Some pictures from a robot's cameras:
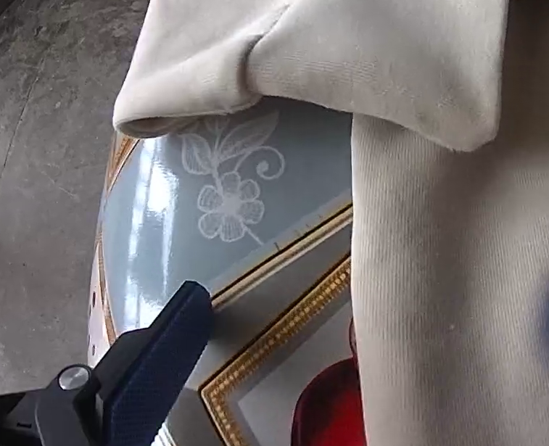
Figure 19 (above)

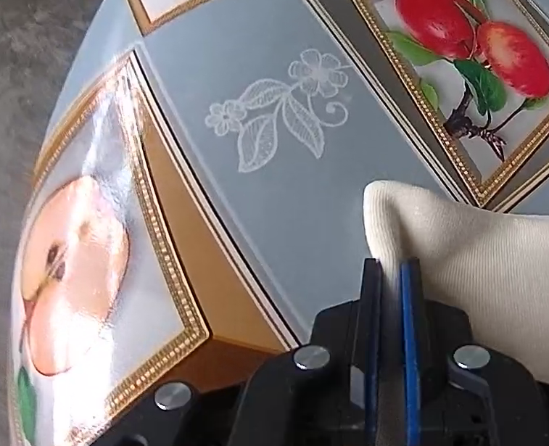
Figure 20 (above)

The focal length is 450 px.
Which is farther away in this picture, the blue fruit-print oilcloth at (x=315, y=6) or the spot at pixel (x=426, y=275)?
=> the blue fruit-print oilcloth at (x=315, y=6)
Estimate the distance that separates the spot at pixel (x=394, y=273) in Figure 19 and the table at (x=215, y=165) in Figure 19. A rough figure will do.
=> 7 cm
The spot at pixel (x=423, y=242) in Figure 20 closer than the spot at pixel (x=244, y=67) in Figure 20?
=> yes
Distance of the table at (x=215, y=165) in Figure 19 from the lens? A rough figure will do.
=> 14 cm
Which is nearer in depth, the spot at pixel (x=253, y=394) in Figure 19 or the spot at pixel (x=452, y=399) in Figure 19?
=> the spot at pixel (x=452, y=399) in Figure 19
